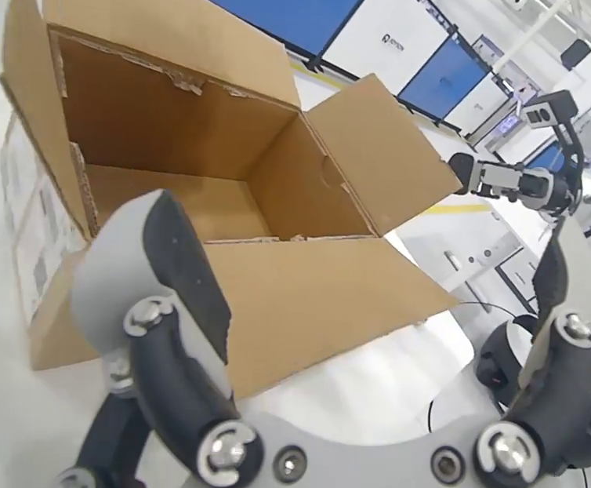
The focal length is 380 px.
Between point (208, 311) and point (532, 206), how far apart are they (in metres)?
0.449

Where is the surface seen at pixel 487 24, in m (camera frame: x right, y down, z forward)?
(3.083, -3.599, 5.323)

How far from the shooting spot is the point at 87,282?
0.091 metres

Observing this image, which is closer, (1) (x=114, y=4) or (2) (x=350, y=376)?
(1) (x=114, y=4)

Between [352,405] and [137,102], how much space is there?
446 millimetres

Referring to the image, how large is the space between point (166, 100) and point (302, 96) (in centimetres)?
253.7

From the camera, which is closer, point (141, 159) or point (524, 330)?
point (141, 159)

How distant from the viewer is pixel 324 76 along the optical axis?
3.435 metres

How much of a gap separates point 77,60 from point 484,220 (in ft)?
12.894

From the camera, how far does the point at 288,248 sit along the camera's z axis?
1.093 feet

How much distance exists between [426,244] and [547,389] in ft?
8.250

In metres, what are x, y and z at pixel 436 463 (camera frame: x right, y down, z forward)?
(0.023, 0.036, 0.062)

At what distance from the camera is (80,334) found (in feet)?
1.058

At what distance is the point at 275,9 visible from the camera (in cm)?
267.8

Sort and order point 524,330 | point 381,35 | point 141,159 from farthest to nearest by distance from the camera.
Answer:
point 381,35
point 524,330
point 141,159

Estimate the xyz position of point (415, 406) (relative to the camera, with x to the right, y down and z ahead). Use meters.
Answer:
(0.177, 0.243, 0.561)

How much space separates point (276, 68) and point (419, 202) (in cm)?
28.5

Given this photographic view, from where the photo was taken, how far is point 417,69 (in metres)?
3.903

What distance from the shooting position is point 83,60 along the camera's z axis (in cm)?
36.8

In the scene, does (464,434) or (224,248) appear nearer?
(464,434)

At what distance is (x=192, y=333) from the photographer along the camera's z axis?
0.090m

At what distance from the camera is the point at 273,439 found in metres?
0.068

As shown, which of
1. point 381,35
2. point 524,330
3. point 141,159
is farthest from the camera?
point 381,35
